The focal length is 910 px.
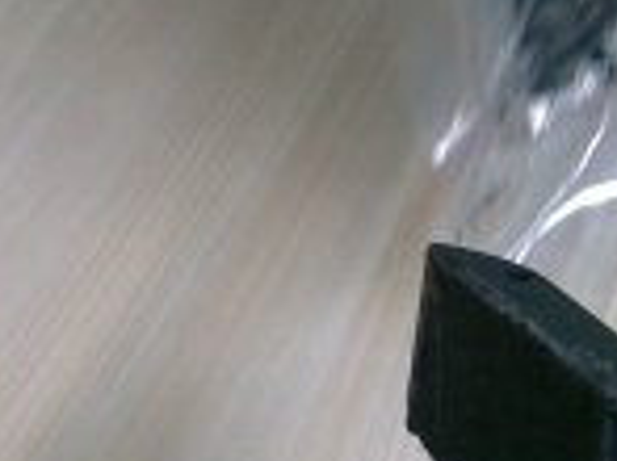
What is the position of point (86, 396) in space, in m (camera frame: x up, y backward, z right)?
(-0.032, -0.169, -0.042)

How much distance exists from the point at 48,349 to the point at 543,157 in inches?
5.34

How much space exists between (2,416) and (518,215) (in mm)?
131

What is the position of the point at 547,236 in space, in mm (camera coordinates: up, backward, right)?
(-2, -230, 54)

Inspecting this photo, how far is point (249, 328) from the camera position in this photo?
189 mm

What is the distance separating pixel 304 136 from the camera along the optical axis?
8.71 inches

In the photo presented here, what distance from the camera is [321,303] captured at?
0.198 meters

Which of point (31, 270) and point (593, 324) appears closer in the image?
point (593, 324)

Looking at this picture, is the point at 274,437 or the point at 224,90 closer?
the point at 274,437

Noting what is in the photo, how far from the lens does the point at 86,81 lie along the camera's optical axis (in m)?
0.208

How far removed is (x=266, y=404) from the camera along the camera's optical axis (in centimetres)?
18.2

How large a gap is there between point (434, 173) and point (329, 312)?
50mm

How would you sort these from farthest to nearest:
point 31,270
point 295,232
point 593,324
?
point 295,232, point 31,270, point 593,324

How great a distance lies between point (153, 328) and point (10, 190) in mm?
43

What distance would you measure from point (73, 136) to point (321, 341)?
0.230 feet

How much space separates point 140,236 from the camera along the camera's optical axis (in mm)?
191

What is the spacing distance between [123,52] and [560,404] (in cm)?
16.1

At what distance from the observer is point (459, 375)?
96mm

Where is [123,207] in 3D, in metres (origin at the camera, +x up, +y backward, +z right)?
(0.005, -0.194, -0.040)

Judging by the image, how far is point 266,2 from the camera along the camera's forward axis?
241 mm

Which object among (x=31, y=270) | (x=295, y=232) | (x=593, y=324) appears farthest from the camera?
(x=295, y=232)

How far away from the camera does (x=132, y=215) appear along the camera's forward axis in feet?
0.634
